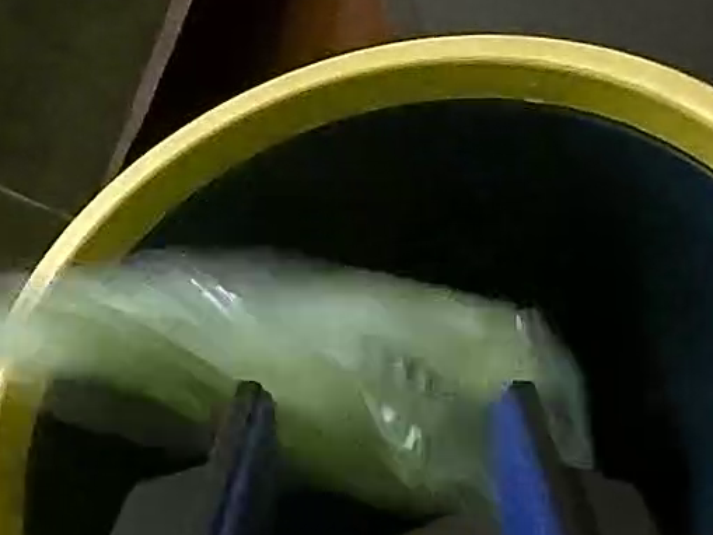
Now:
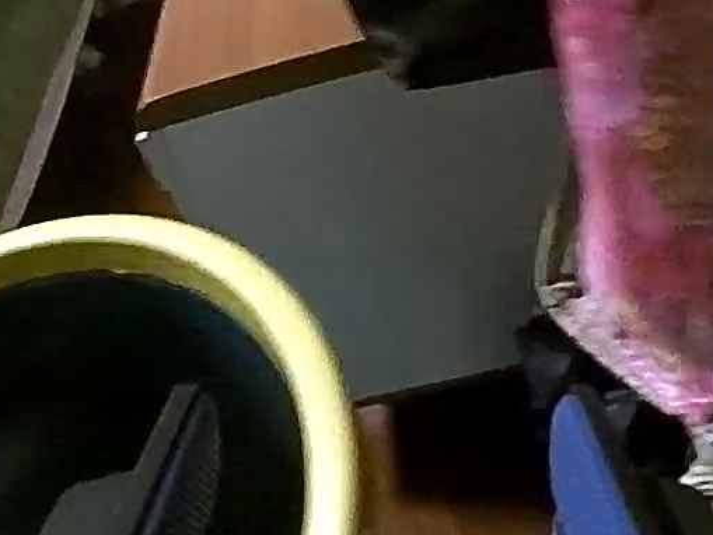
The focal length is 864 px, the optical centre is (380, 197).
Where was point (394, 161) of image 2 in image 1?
[646, 30]
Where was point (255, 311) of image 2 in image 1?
out of view
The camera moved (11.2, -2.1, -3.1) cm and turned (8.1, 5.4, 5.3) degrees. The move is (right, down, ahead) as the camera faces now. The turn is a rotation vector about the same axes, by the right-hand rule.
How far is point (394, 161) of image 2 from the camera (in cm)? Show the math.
Same point in image 1: (646, 30)
Lens distortion: too large to triangulate
Depth by eye ≈ 63.1 cm
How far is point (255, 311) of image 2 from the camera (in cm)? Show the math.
Same point in image 1: out of view, so can't triangulate
Depth by eye ≈ 24.4 cm
